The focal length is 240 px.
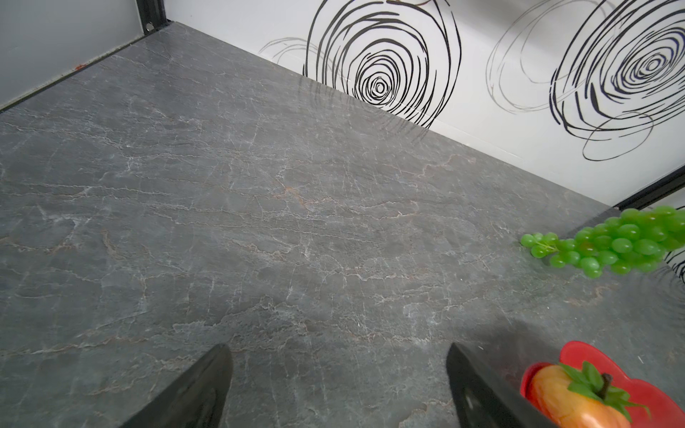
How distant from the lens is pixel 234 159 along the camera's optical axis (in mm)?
281

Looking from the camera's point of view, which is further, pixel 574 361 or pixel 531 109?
pixel 531 109

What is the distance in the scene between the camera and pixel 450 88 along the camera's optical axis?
0.51 meters

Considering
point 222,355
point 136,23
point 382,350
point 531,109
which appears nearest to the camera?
point 222,355

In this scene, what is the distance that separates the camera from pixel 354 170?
1.141ft

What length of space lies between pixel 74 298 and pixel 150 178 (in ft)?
0.36

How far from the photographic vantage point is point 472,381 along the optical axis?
7.6 cm

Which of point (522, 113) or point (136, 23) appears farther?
point (522, 113)

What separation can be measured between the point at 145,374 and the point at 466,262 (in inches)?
13.21

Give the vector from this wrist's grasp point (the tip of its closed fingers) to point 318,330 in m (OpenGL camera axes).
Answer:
(-0.018, -0.038, -0.109)

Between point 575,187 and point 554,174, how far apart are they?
3.48 inches

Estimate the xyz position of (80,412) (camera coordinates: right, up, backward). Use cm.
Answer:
(-14.7, -10.3, -13.4)

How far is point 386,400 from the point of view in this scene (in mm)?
191

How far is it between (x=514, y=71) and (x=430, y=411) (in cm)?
57.9

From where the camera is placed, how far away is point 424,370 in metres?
0.21

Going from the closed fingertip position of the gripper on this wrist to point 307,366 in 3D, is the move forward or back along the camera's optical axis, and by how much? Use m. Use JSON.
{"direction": "forward", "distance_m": 0.091}

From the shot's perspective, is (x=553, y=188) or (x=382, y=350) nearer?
(x=382, y=350)

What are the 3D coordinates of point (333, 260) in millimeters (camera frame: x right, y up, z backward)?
(-7, -42, -248)

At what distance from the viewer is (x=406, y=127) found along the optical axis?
0.48 metres

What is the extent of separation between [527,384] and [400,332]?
0.324 ft

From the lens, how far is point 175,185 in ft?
0.77

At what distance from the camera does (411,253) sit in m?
0.29

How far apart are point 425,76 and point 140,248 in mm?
545

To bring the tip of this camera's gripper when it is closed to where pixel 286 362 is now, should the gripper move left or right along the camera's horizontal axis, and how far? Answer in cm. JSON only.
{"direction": "left", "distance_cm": 4.0}

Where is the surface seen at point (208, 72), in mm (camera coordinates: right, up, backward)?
(-200, 206, -363)

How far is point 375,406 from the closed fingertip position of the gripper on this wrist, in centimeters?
12.8

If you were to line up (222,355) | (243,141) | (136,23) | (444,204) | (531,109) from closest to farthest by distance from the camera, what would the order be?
(222,355) → (243,141) → (444,204) → (136,23) → (531,109)
